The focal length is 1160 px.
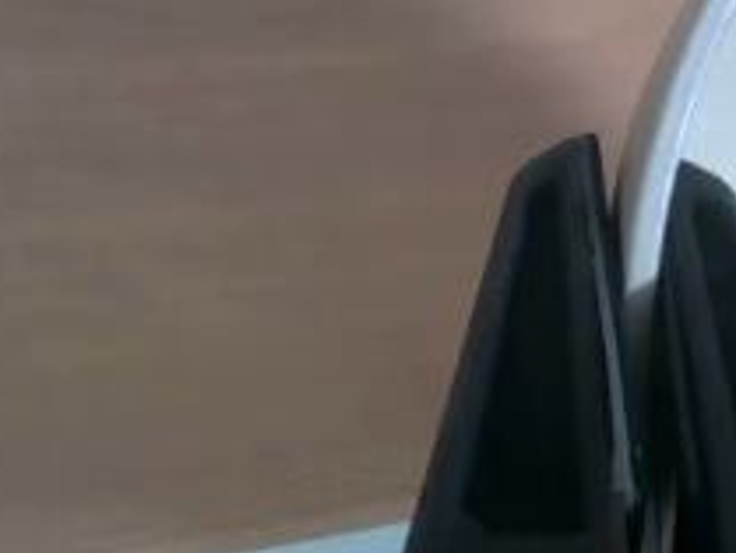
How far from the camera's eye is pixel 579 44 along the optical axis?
261mm

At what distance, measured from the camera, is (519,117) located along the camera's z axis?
0.25 meters

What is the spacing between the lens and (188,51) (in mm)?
232

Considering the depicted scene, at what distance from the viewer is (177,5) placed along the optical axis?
0.773 feet
